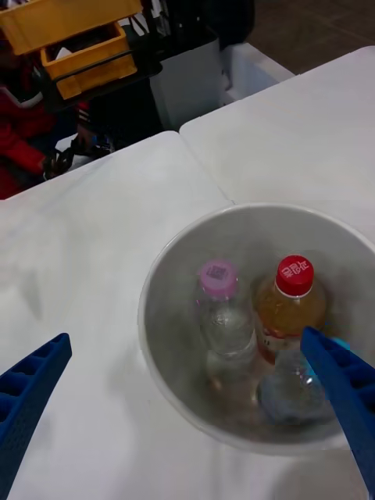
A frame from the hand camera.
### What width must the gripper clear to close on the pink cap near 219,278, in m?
~0.033 m.

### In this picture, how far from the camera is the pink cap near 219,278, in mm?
~274 mm.

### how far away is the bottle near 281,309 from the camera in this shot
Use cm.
~29.5 cm.

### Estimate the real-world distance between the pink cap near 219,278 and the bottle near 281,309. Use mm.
~73 mm.

